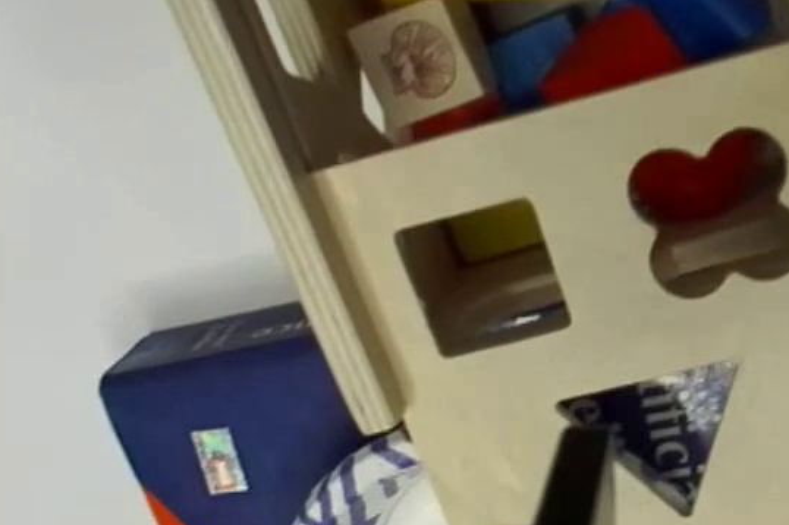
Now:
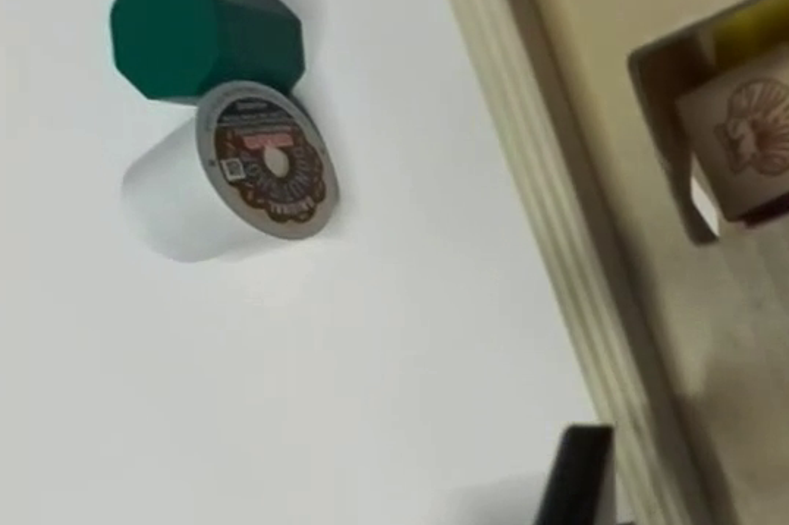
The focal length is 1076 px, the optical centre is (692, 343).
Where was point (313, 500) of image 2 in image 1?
out of view
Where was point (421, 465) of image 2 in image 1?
[89, 267]
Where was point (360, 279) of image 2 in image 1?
[1, 97]
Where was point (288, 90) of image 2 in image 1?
out of view
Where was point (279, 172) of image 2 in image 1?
out of view
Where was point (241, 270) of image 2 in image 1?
out of view
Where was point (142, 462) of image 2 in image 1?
out of view
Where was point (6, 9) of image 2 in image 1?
out of view
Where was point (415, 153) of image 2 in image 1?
out of view
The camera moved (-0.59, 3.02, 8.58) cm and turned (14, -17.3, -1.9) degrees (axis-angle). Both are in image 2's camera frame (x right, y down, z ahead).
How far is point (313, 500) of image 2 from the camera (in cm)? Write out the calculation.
In image 1: out of view, so can't triangulate
Estimated depth ~ 37.0 cm
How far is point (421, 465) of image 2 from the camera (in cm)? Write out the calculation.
In image 1: (89, 267)
Lens distortion: small
Without the rotation = (89, 267) rotated by (-14, 17.3, 1.9) degrees = (459, 515)
Disparity in y = 515 - 465 = 50 px
Pixels from centre = 515 - 343 = 172 px
Depth = (focal length * move down - pixels from centre * move ahead) / disparity = (1076 * 3.02 - 172 * 8.58) / 50 = (3249.52 - 1475.76) / 50 = 1773.76 / 50 = 35.5 cm
